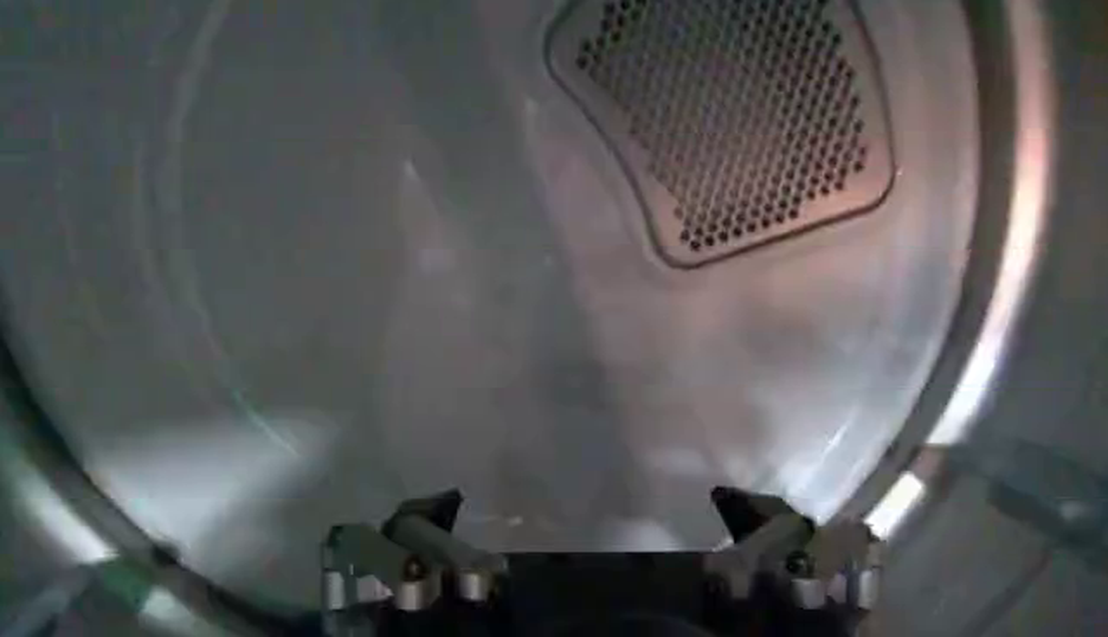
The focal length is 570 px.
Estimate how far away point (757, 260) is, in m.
0.367
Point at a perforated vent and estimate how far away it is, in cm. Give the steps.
Location: (727, 120)
Endpoints: (609, 143), (875, 55)
Span in the image = √((875 − 609)² + (143 − 55)²) = 280 px
Real span ≈ 16.6 cm
Depth = focal length × real span ÷ span in the image = 570 × 16.6 ÷ 280 = 33.8 cm
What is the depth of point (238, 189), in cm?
35.2
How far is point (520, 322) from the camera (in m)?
0.375
